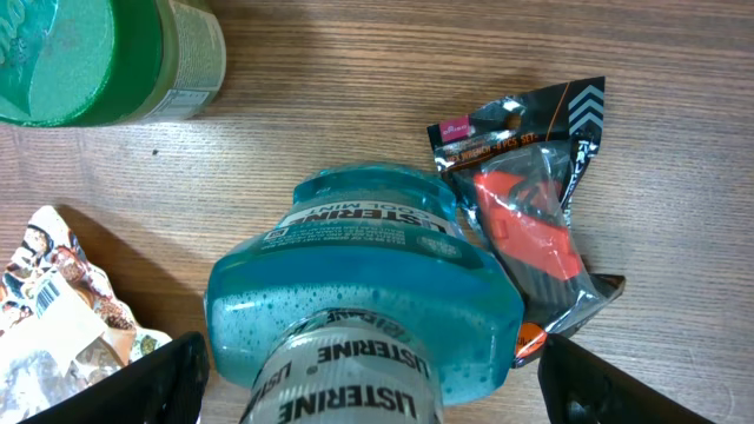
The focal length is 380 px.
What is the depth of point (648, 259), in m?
0.213
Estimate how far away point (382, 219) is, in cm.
10.6
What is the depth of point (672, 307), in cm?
22.0
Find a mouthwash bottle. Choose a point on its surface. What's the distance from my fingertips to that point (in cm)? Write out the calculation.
Where the fingertips would meet: pixel (372, 351), depth ≈ 9.5 cm
Mouthwash bottle: pixel (368, 253), depth ≈ 8.5 cm
Forward = object depth - fingertip depth = 8.5 - 9.5 = -1.0 cm
Right of the fingertips ≈ -0.1 cm
Down from the fingertips ≈ -2.5 cm
Total distance = √(forward² + right² + down²) = √((-1.0)² + (-0.1)² + (-2.5)²) = 2.7 cm
